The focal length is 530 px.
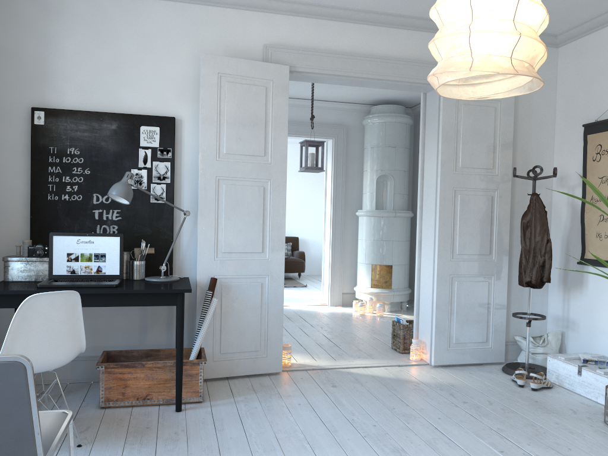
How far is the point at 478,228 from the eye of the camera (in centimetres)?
439

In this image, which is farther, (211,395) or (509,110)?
(509,110)

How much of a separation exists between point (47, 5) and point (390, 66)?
2535 millimetres

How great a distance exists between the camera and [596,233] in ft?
13.5

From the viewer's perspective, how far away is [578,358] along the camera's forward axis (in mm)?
3926

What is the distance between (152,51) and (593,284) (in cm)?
381

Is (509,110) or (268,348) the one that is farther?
(509,110)

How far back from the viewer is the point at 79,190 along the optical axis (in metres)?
3.66

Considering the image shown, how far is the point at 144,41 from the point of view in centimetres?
378

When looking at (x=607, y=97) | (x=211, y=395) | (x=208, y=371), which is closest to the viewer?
(x=211, y=395)

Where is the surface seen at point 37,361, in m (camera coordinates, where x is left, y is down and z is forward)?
(1.27, 0.59, 2.51)

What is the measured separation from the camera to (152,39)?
379cm

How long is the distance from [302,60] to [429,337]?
8.12ft

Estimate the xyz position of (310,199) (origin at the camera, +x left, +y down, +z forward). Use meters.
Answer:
(-0.15, -0.82, 11.34)

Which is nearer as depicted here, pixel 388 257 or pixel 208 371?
pixel 208 371

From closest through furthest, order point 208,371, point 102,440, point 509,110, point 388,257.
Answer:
point 102,440 < point 208,371 < point 509,110 < point 388,257

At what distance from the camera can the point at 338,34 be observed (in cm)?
412

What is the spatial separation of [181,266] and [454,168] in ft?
7.60

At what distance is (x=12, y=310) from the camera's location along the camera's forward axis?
364 cm

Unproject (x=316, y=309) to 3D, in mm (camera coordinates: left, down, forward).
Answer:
(-170, 961, 7027)

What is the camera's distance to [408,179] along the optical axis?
7079 mm

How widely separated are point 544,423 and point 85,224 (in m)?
3.26

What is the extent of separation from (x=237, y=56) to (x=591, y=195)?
296 cm
